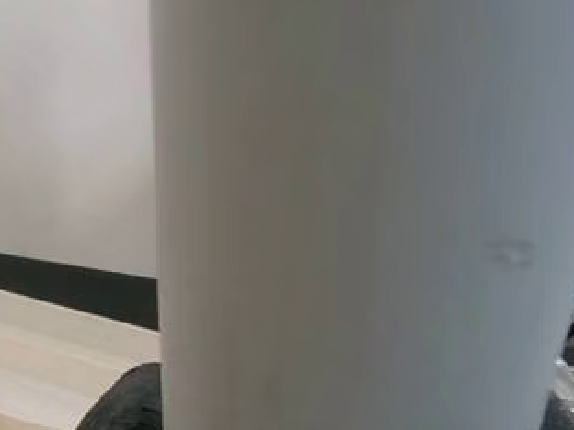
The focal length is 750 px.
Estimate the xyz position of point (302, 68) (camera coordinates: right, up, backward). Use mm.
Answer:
(1, 10, -54)

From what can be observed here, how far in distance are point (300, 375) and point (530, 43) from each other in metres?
0.03

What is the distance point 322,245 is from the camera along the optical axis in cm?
5.7

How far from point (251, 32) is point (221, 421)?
0.03 m

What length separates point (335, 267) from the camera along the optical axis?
5.7 centimetres

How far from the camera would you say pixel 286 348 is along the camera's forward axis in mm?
55

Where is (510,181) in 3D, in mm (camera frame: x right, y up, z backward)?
(16, 2, -56)

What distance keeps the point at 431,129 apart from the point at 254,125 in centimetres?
1.3

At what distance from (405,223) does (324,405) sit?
1.5 cm

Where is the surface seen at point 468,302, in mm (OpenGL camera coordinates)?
(13, -7, -56)

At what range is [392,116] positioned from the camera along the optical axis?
0.05m

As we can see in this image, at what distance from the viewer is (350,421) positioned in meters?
0.05

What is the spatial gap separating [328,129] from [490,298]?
0.057 ft

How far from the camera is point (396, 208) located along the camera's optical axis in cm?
5.6

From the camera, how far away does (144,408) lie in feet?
0.24

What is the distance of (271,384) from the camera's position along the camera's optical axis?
5.4 centimetres

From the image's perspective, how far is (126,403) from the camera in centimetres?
7.4
